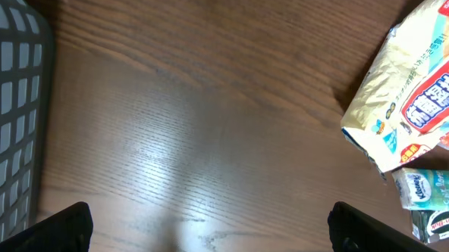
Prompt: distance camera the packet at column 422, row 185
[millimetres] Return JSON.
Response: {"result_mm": 315}

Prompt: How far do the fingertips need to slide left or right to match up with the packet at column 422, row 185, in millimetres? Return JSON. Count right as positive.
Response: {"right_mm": 278}

